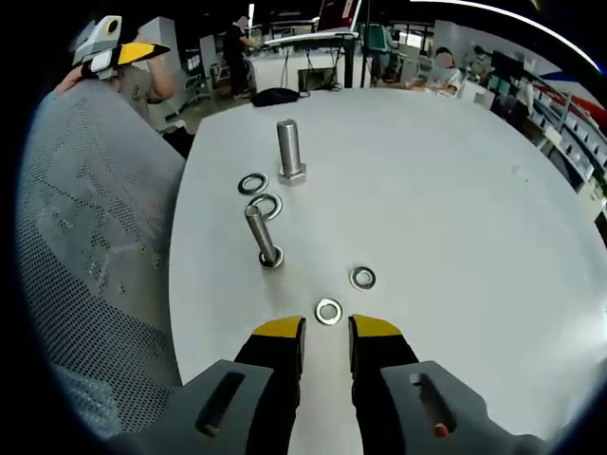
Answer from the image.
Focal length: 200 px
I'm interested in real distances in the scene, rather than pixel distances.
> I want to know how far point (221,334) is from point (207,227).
0.106 meters
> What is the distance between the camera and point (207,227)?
0.180 meters
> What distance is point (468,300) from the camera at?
0.129 meters
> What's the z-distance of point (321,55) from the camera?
1.402 meters
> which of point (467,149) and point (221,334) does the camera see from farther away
Point (467,149)
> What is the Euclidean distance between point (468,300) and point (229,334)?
0.195 meters
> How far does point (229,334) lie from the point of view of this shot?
0.121 meters
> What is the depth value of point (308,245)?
0.166 meters
